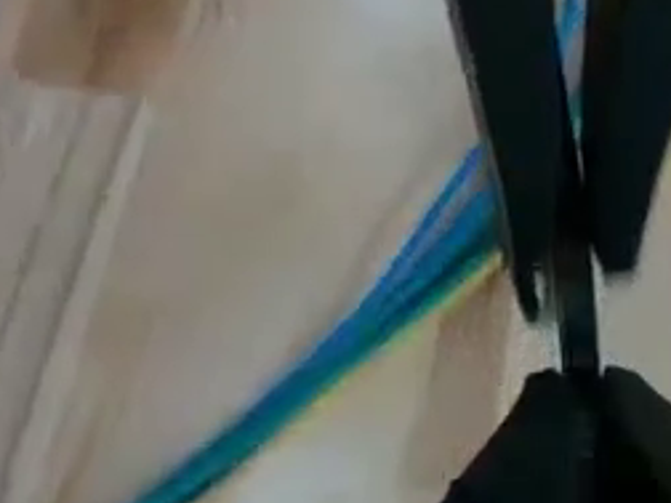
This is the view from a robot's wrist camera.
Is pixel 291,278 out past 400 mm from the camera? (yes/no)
No
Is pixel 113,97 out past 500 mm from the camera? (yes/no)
No
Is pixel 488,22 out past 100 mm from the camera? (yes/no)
No
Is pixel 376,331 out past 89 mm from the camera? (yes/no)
Yes
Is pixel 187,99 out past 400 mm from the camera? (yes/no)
No
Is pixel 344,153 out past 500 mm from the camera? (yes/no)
No
